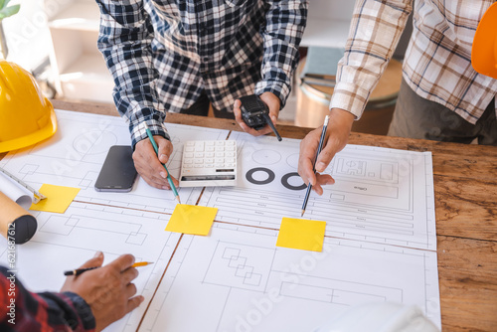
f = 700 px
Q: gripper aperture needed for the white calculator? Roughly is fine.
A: 10 centimetres
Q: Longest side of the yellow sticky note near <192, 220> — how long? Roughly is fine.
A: 8 centimetres
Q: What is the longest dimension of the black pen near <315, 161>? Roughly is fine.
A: 18 centimetres
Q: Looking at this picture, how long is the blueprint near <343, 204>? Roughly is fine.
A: 39 centimetres
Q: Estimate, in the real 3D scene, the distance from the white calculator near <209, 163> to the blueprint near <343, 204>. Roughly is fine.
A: 25 centimetres
